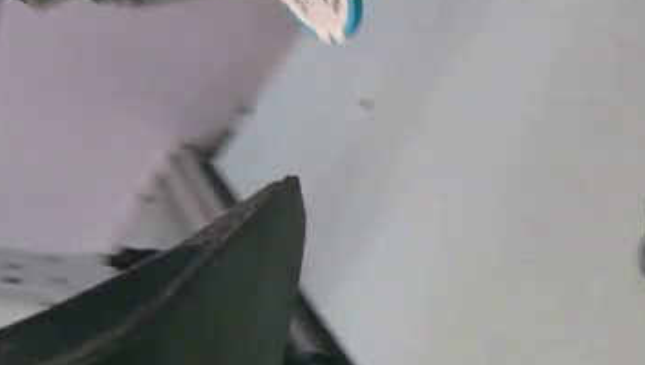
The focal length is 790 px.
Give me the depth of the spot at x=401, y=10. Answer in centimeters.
70.9 centimeters

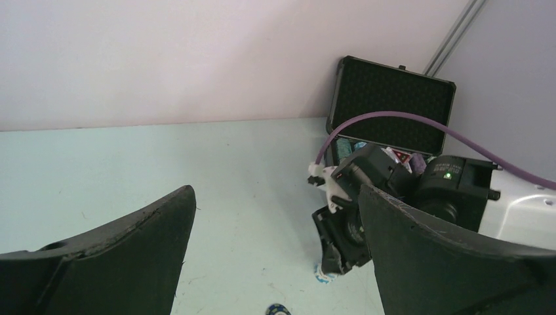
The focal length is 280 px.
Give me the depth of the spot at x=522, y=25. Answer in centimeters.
65.4 centimeters

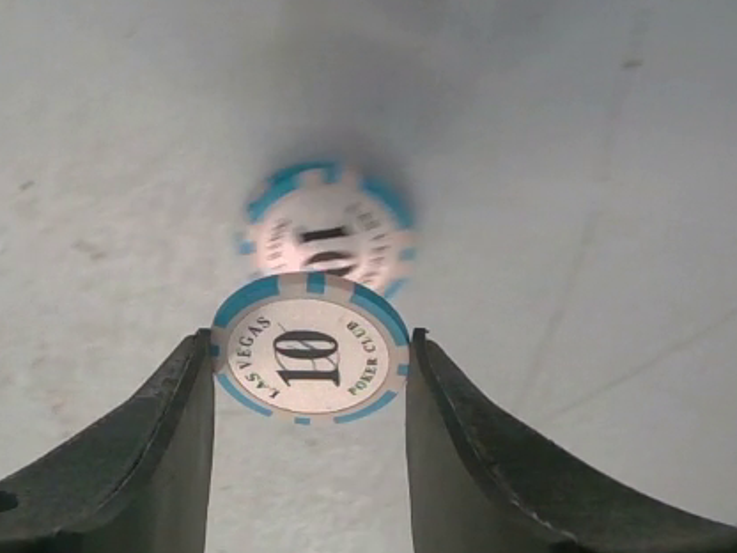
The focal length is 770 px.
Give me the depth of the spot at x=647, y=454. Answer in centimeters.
22.7 centimeters

